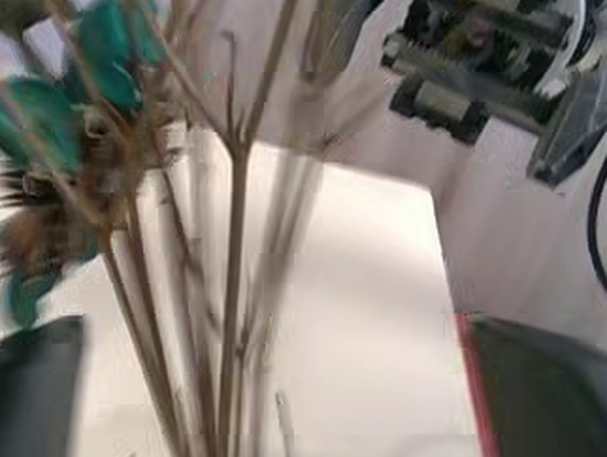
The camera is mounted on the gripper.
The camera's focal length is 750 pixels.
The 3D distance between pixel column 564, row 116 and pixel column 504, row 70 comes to 5.6 cm.
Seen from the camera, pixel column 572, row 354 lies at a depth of 8.8 cm.
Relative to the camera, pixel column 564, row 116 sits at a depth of 22.6 cm.
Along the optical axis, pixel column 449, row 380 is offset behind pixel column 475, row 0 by 17.8 cm.
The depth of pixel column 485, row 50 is 27.4 cm.
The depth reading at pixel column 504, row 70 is 27.7 cm.
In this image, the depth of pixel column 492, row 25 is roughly 26.9 cm.
